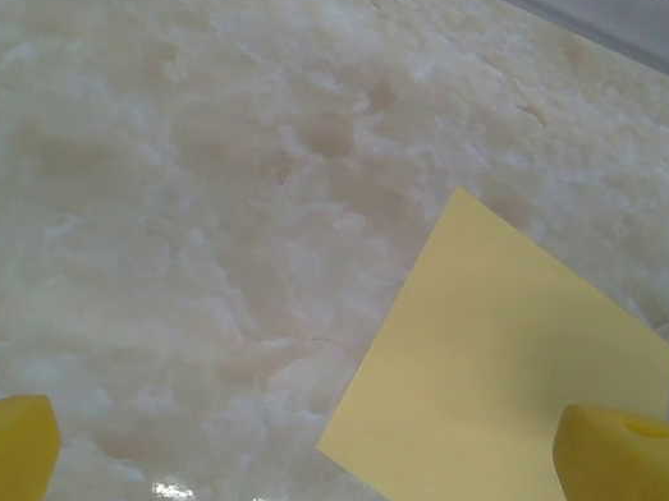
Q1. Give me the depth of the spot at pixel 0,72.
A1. 0.251 m

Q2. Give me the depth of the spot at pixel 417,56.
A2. 0.369 m

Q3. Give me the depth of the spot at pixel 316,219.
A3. 0.288 m

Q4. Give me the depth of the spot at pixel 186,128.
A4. 0.279 m

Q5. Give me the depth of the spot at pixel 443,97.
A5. 0.363 m

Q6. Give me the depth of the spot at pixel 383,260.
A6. 0.295 m

